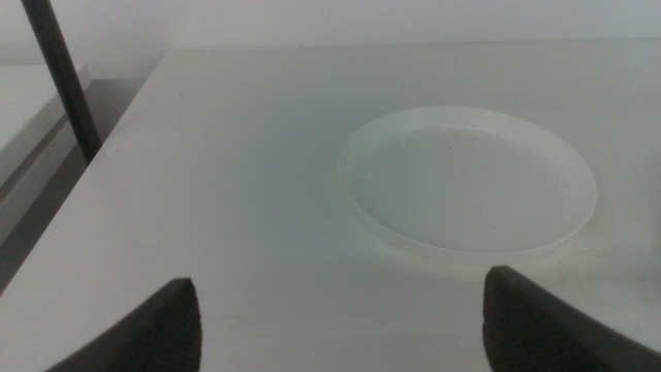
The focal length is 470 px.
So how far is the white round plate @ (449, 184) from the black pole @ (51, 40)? About 33.1 centimeters.
